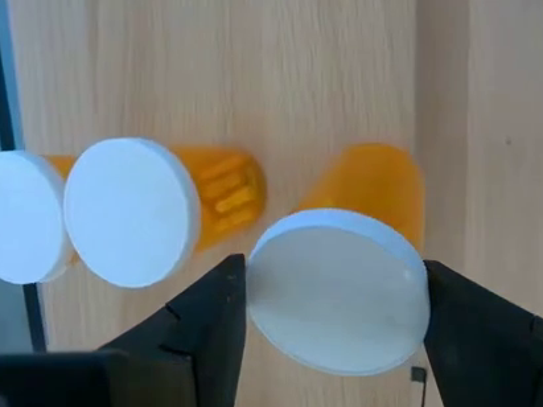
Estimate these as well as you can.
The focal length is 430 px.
(1) Of pixel (57, 196) and the held bottle @ (337, 288), which one is farther from the camera?
Solution: Pixel (57, 196) is more distant.
(2) What is the depth value of pixel (386, 247)?
Solution: About 9.5 centimetres.
(3) Can you tell how far pixel (103, 313) is from the camera?
Solution: Pixel (103, 313) sits about 22.5 centimetres away.
(4) Need depth of pixel (521, 107) from the camera.
Solution: Pixel (521, 107) sits about 26.7 centimetres away.
(5) how far the held bottle @ (337, 288) from pixel (386, 247)
Solution: Close to 1.7 centimetres.
(6) How far away from the viewer does pixel (477, 75) sit?
Solution: Roughly 27.5 centimetres from the viewpoint.
(7) depth from camera for pixel (542, 216)
Solution: The camera is 27.1 centimetres from pixel (542, 216).
(8) Tell me the distance from the camera to pixel (435, 87).
Solution: It's 28.6 centimetres away.
